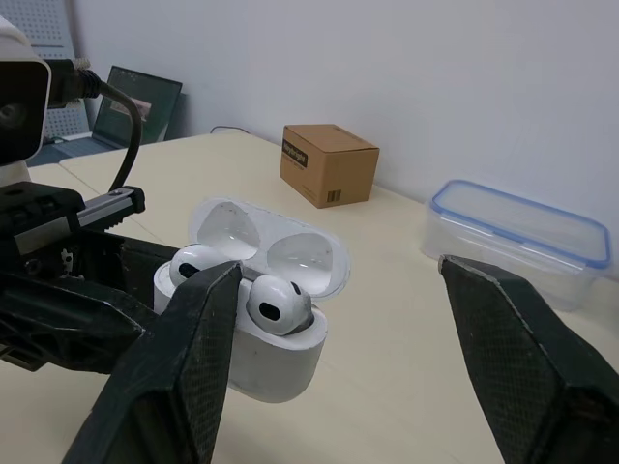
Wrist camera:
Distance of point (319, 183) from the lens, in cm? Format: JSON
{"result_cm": 58.2}
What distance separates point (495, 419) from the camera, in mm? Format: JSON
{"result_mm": 74}
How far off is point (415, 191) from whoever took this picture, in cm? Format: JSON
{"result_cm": 68.0}
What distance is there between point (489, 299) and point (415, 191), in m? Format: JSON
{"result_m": 0.629}
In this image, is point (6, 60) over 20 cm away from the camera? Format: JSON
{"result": false}
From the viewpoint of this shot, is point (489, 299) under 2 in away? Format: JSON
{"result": false}
